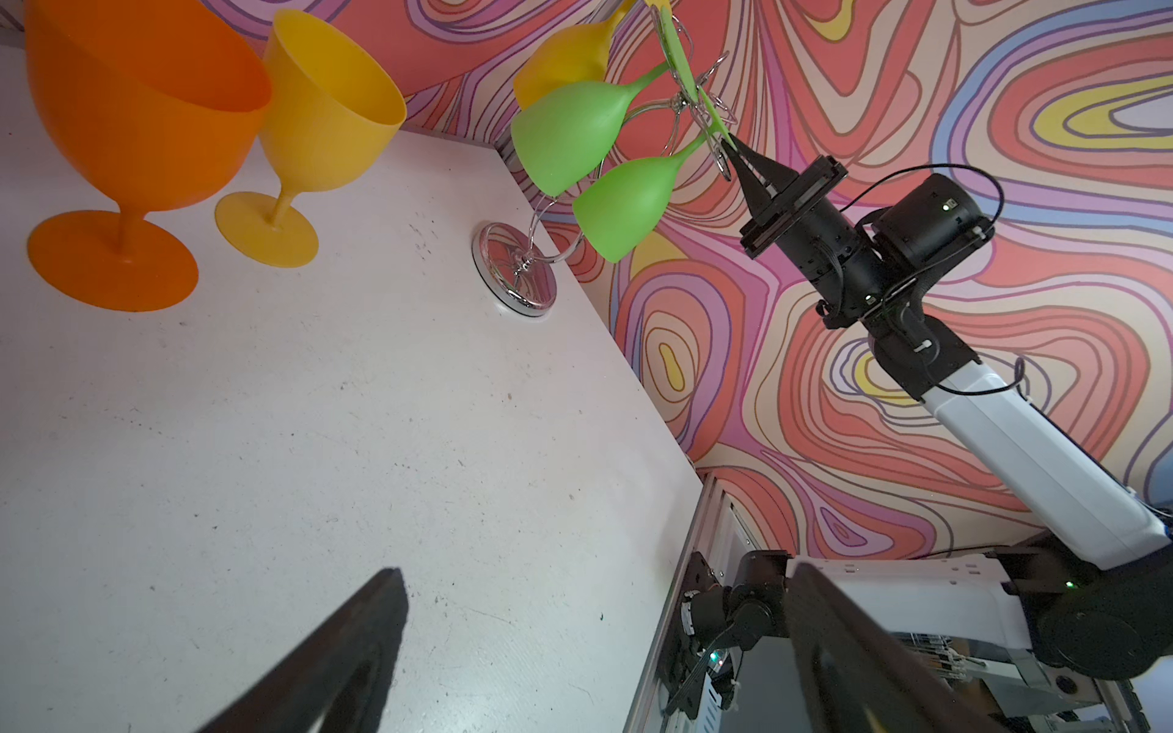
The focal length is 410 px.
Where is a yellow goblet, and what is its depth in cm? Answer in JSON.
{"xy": [336, 115], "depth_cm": 26.8}
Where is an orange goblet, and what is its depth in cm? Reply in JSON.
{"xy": [177, 128], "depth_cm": 19.4}
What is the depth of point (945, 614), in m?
0.38
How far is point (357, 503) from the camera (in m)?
0.32
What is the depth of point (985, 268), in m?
0.56
